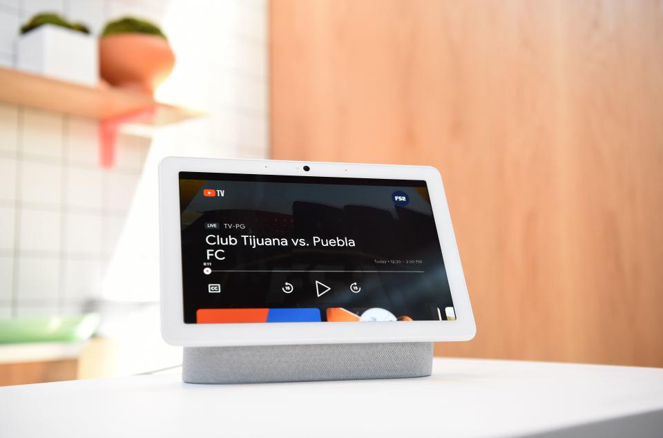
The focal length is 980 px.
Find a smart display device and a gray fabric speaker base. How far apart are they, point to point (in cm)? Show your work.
Smart display device: pixel (305, 265), depth ≈ 82.2 cm
Gray fabric speaker base: pixel (308, 363), depth ≈ 78.6 cm
Difference across the image ≈ 7.6 cm
Depth difference = 82.2 − 78.6 = 3.6 cm
Distance = √(difference across the image² + depth difference²) = √(7.6² + 3.6²) = 8.4 cm
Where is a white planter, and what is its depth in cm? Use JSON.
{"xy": [59, 54], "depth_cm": 167.4}
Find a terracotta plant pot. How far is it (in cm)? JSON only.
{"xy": [135, 61], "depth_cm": 179.4}
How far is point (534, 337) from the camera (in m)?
1.694
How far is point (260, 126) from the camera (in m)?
2.374
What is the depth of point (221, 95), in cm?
226.9
